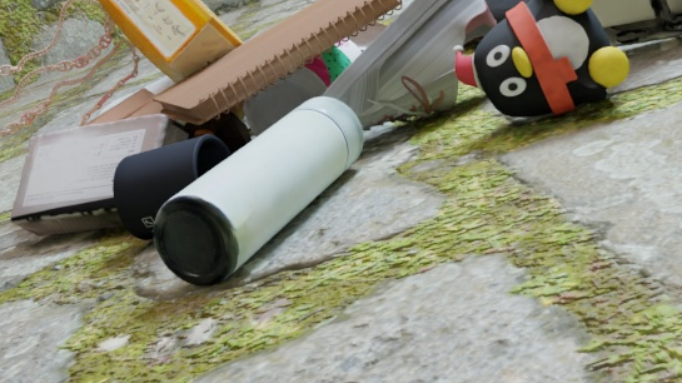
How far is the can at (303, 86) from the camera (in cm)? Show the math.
Opposite edges: (244, 122), (362, 47)
Physical size parallel to the image plane ≈ 13.7 cm
Apparent size = √((362 - 244)² + (122 - 47)²) = 140 px
Focal length ≈ 1150 px
Depth = focal length · physical size / apparent size = 1150 · 13.7 / 140 = 112.5 cm
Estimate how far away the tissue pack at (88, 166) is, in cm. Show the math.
Opposite edges: (25, 160), (187, 137)
Physical size parallel to the image plane ≈ 15.0 cm
Apparent size = √((187 - 25)² + (160 - 137)²) = 164 px
Depth = focal length · physical size / apparent size = 1150 · 15.0 / 164 = 105.2 cm
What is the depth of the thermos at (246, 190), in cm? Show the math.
Opposite edges: (164, 264), (359, 121)
Physical size parallel to the image plane ≈ 18.0 cm
Apparent size = √((359 - 164)² + (264 - 121)²) = 242 px
Depth = focal length · physical size / apparent size = 1150 · 18.0 / 242 = 85.5 cm
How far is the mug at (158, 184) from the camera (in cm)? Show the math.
Opposite edges: (212, 135), (125, 228)
Physical size parallel to the image plane ≈ 10.5 cm
Apparent size = √((212 - 125)² + (228 - 135)²) = 127 px
Depth = focal length · physical size / apparent size = 1150 · 10.5 / 127 = 95.1 cm
